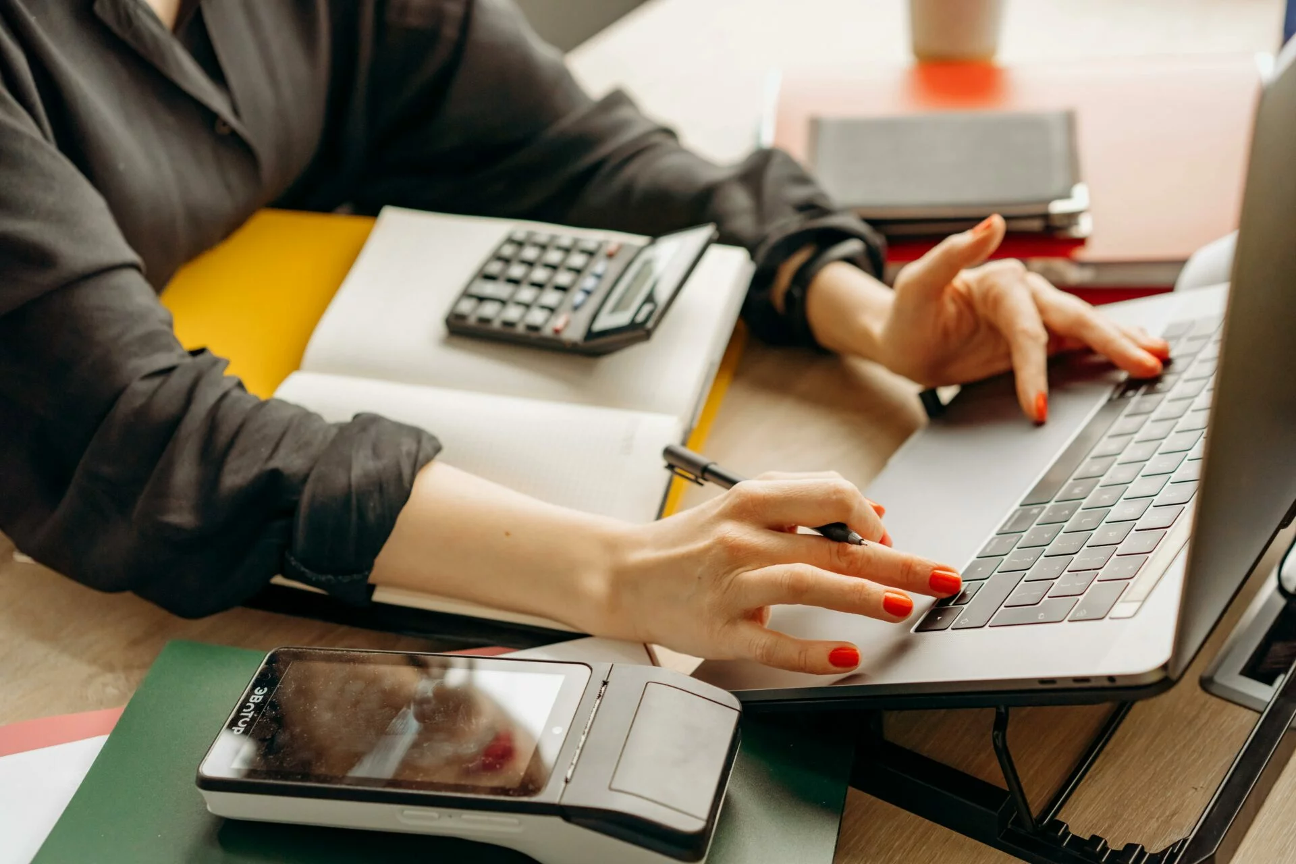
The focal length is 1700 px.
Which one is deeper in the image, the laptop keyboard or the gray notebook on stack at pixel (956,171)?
the gray notebook on stack
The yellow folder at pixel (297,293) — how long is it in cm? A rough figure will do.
33 centimetres
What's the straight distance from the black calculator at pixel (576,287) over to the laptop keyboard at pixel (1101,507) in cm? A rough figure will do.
32 centimetres
